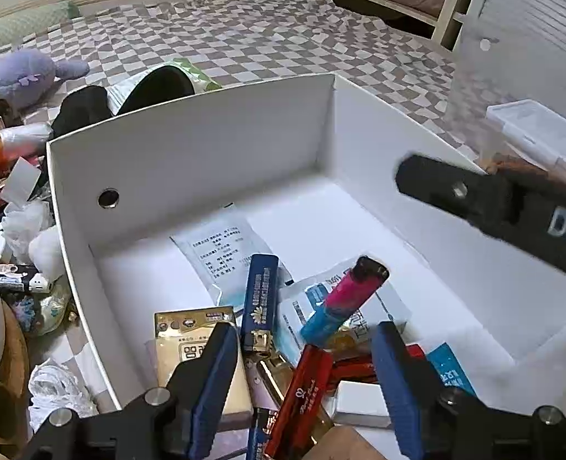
> How much extra depth does the point at (x=198, y=128) have over the point at (x=399, y=185)? Use centimeters.
11.6
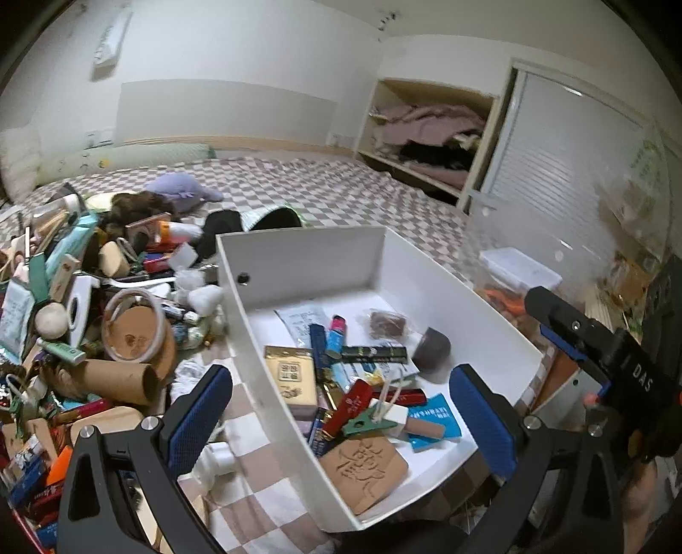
> How much extra depth does the point at (x=221, y=443) have over the point at (x=222, y=384)? Use centimeters.
8.5
